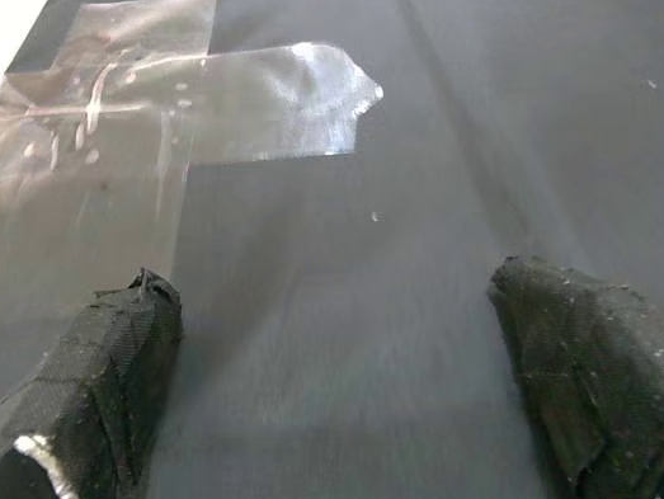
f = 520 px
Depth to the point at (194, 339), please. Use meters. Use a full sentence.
The distance between the lens and the point at (194, 339) is 0.102 m.
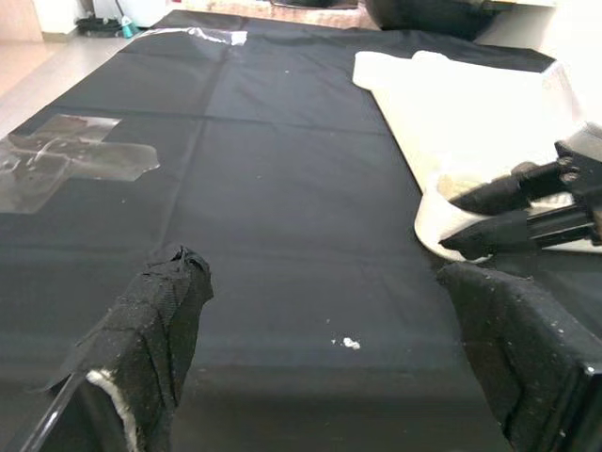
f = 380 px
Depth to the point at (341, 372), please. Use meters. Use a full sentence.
The distance between the lens and the point at (341, 372) is 0.169 m.
